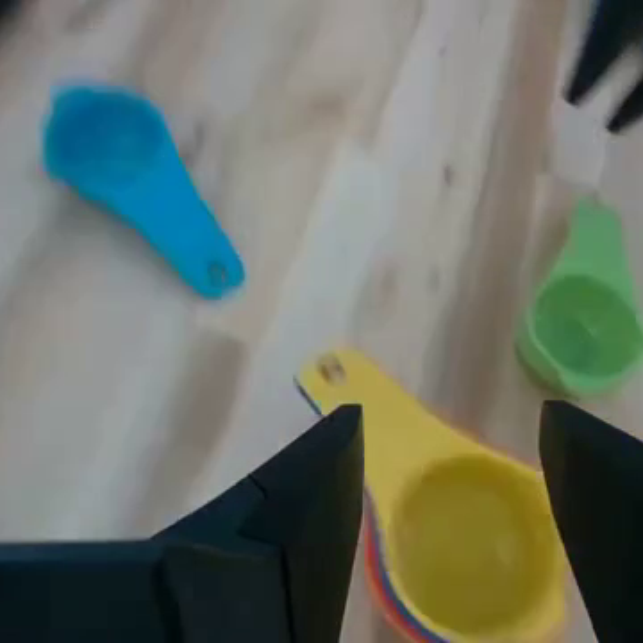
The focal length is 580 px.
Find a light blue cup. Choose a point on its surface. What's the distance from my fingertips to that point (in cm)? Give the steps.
Where the fingertips would meet: pixel (451, 429), depth ≈ 11.0 cm
Light blue cup: pixel (109, 143), depth ≈ 31.9 cm
Ahead = object depth - fingertip depth = 31.9 - 11.0 = 20.9 cm
Right of the fingertips ≈ -17.0 cm
Down from the fingertips ≈ -12.1 cm
Total distance = √(ahead² + right² + down²) = √(20.9² + (-17.0)² + (-12.1)²) = 29.5 cm
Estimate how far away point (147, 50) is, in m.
0.391
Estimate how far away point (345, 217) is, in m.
0.362
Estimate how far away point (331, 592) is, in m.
0.078
